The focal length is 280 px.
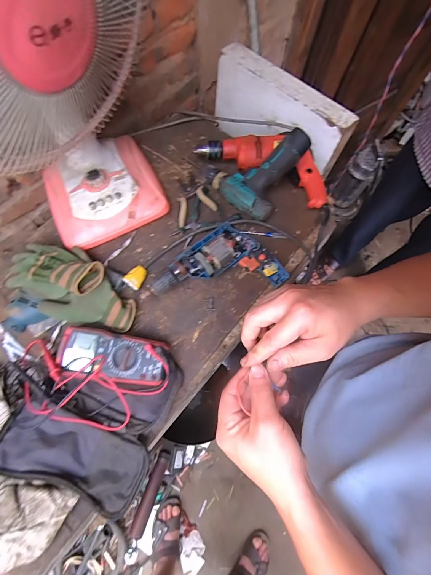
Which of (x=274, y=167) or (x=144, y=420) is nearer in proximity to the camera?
(x=144, y=420)

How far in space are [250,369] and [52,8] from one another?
17.38 inches

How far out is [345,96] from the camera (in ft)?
3.314

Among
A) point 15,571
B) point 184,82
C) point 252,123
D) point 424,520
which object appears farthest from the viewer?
point 184,82

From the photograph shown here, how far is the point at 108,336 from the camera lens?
0.502 meters

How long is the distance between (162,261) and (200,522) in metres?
1.142

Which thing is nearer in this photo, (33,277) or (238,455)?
(238,455)

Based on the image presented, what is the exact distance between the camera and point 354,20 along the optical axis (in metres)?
0.827

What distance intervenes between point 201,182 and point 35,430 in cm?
57.9

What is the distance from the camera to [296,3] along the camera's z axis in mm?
740

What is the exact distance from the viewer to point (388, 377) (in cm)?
33.3

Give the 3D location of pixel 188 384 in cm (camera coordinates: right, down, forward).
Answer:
(-5.0, 18.2, 52.6)

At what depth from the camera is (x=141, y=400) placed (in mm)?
503

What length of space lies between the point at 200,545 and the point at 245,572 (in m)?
0.183

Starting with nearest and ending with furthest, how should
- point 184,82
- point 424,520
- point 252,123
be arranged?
point 424,520
point 252,123
point 184,82

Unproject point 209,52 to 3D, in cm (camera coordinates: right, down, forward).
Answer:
(-1.9, -70.1, 83.9)

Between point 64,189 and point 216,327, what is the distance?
1.422 ft

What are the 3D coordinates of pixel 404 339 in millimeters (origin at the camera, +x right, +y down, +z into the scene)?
(290, 79, 431)

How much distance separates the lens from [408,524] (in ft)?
0.769

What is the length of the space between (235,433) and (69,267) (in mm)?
416

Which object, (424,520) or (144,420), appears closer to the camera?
(424,520)

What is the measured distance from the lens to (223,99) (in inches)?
28.71

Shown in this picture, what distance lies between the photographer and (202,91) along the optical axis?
94.0 centimetres
